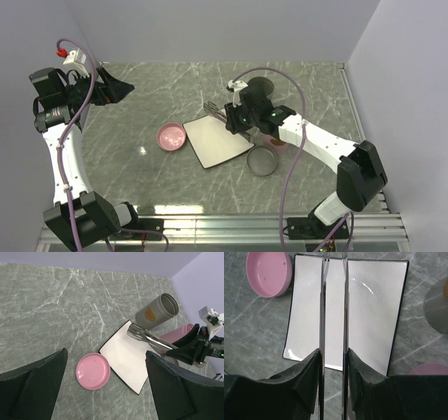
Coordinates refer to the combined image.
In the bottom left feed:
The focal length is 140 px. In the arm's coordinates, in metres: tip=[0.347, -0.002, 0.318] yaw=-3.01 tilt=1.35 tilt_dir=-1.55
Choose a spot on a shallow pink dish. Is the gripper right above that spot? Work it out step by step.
Shallow pink dish: at (92, 371)
Spot straight below the gripper: (61, 382)
Offset right in the picture ≈ 0.092 m
Offset up in the picture ≈ 0.040 m
Picture right, in the arm's axes = (cos(yaw), sin(yaw)) = (cos(-3.01), sin(-3.01)) = (-0.991, -0.131)
Picture up, in the arm's axes = (-sin(yaw), cos(yaw)) = (0.131, -0.991)
Move = offset right × picture right + offset up × picture up = 0.092 × (-0.991, -0.131) + 0.040 × (0.131, -0.991) = (-0.086, -0.052) m
Target = tip + move = (0.347, -0.002) + (-0.086, -0.052) = (0.261, -0.054) m
Length of the move = √((-0.086)² + (-0.052)²) = 0.100 m
Lined up (within 0.02 m)? 0.100 ≥ 0.02, so no
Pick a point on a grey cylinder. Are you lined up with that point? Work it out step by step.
Grey cylinder: at (157, 311)
Spot straight below the gripper: (61, 382)
Offset right in the picture ≈ 0.296 m
Offset up in the picture ≈ 0.270 m
Picture right, in the arm's axes = (cos(yaw), sin(yaw)) = (cos(-3.01), sin(-3.01)) = (-0.991, -0.131)
Picture up, in the arm's axes = (-sin(yaw), cos(yaw)) = (0.131, -0.991)
Move = offset right × picture right + offset up × picture up = 0.296 × (-0.991, -0.131) + 0.270 × (0.131, -0.991) = (-0.258, -0.306) m
Target = tip + move = (0.347, -0.002) + (-0.258, -0.306) = (0.089, -0.308) m
Length of the move = √((-0.258)² + (-0.306)²) = 0.400 m
Lined up (within 0.02 m)? 0.400 ≥ 0.02, so no
